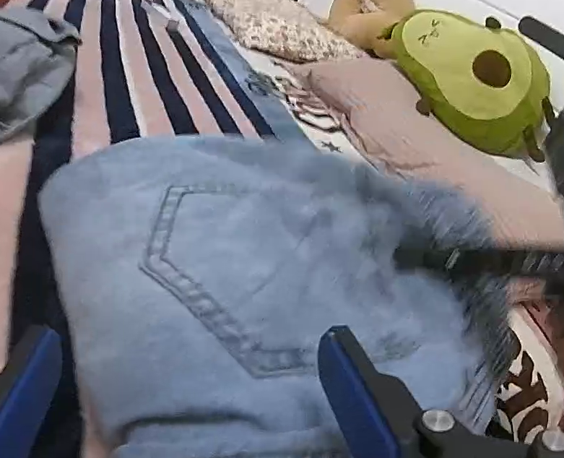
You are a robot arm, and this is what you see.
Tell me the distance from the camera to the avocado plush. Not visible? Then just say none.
77.4cm

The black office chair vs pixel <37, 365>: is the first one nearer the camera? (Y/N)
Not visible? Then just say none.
none

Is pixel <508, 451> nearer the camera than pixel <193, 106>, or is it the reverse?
Pixel <508, 451>

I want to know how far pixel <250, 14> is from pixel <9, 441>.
111.1cm

